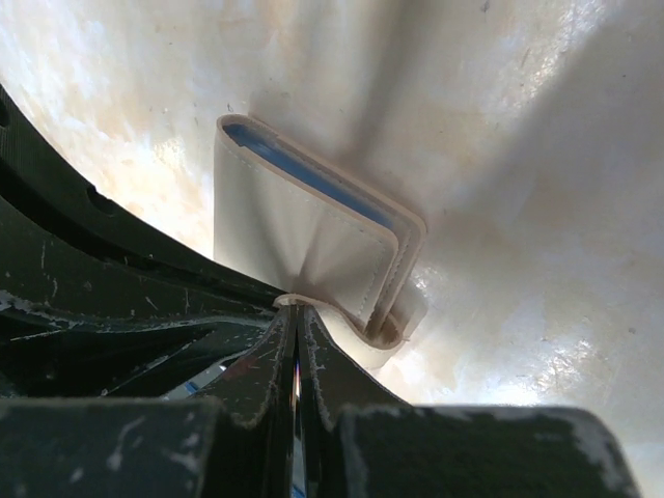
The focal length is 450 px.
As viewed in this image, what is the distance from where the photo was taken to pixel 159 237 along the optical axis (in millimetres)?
121

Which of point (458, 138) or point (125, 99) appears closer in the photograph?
point (458, 138)

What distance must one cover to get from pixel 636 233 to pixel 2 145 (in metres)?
0.129

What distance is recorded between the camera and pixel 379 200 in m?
0.131

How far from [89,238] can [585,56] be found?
0.365ft

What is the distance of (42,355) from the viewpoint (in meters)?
0.101

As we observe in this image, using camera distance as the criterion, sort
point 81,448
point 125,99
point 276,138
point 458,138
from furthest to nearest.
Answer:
point 125,99, point 276,138, point 458,138, point 81,448

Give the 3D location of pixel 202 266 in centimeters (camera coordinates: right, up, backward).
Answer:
(-3.8, -0.5, -13.1)

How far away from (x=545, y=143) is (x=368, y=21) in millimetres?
52

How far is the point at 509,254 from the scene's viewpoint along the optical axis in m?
0.120

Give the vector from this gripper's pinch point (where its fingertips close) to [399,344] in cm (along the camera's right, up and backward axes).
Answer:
(3.5, -1.2, -1.0)

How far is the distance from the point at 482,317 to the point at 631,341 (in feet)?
0.121

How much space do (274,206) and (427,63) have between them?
0.060 meters

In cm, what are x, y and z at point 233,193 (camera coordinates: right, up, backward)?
(-3.3, 1.9, -14.9)

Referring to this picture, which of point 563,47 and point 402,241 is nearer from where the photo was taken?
point 563,47

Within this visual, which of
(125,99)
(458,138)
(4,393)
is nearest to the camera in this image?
(4,393)

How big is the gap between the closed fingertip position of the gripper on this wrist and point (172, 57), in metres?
0.106

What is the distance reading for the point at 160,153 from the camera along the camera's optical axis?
0.660 feet

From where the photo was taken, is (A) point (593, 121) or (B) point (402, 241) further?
(B) point (402, 241)

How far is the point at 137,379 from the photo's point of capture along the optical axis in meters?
0.125

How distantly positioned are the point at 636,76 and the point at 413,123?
48 mm

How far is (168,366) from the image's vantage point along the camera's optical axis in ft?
0.438

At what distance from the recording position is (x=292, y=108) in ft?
0.461

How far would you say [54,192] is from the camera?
0.093 m

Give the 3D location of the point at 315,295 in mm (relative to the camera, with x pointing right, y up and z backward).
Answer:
(-5, -15, -148)

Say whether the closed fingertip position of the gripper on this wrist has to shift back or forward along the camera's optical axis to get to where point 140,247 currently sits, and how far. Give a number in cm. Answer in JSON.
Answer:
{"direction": "back", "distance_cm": 3.6}

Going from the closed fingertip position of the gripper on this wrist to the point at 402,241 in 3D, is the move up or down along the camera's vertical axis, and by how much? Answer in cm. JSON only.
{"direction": "up", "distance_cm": 2.4}
